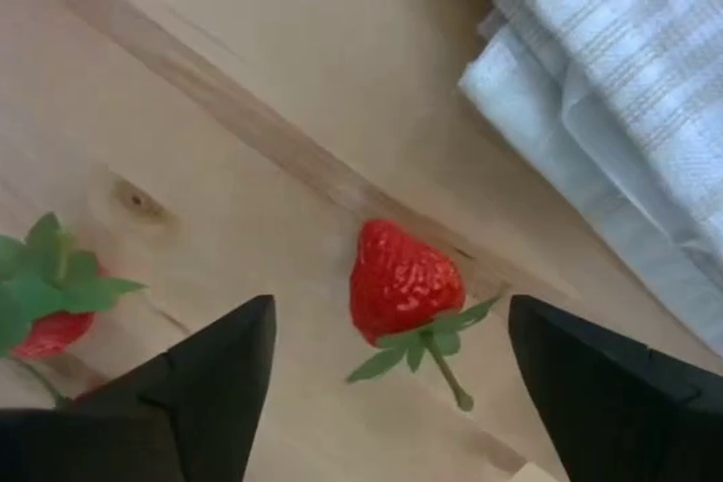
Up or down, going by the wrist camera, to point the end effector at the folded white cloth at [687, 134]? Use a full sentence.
In image space, the end effector points at the folded white cloth at [687, 134] after moving up.
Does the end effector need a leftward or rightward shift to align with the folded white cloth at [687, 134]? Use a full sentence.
To bring the tool in line with the folded white cloth at [687, 134], nudge it right.
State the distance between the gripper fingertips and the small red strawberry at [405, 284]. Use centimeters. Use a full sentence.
The small red strawberry at [405, 284] is located 0.7 cm from the end effector's fingertips.
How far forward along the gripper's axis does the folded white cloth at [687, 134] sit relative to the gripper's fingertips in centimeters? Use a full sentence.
In the pointing direction, the distance still to close between the jaws and the folded white cloth at [687, 134] is 0.6 cm.
